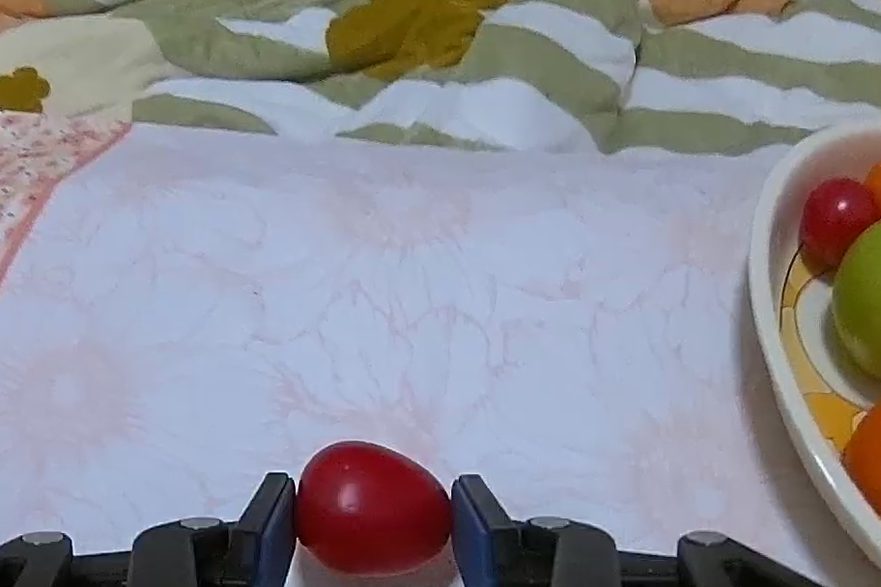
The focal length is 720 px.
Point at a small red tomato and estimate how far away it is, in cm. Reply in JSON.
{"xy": [374, 507], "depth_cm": 13.5}
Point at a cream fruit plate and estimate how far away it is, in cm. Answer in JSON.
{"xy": [770, 268], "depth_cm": 18.7}
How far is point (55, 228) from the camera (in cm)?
26.3
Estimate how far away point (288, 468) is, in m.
0.196
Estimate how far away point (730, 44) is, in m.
0.618
